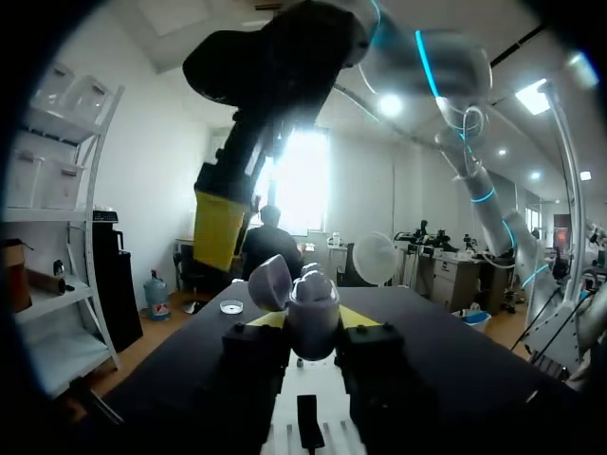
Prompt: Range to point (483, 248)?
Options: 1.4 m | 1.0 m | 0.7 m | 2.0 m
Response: 2.0 m

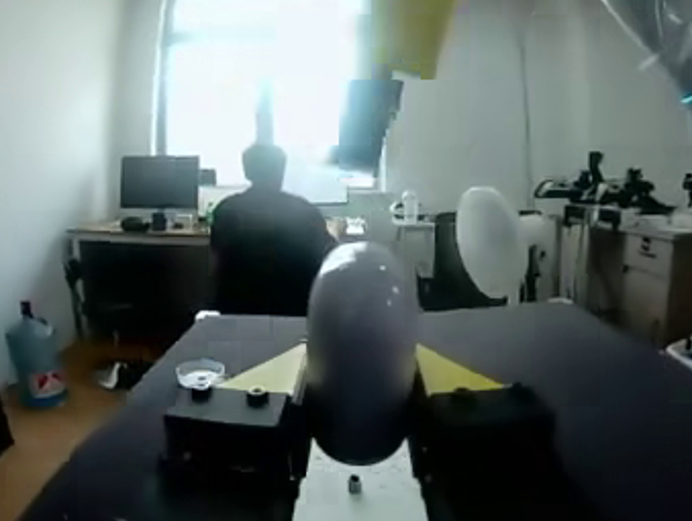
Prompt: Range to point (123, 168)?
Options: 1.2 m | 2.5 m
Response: 2.5 m

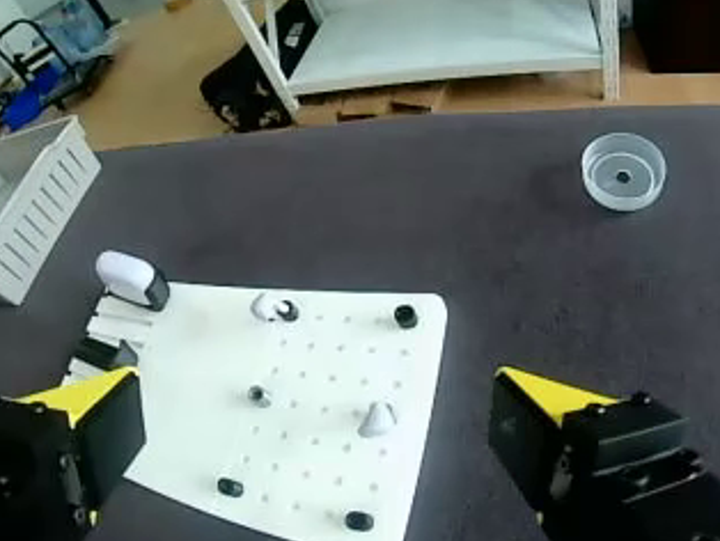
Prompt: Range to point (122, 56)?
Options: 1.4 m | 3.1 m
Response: 3.1 m

